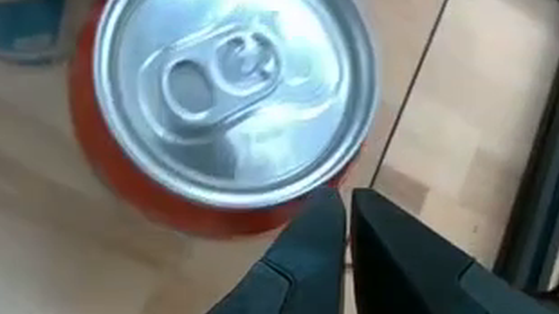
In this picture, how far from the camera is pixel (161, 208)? 11.1 cm.
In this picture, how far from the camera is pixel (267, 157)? 11.0 cm.
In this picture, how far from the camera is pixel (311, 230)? 8.5 cm.
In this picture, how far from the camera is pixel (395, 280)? 7.5 cm.
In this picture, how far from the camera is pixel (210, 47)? 10.9 cm.
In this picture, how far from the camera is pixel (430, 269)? 7.2 cm.
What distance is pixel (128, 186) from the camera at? 11.0 cm.
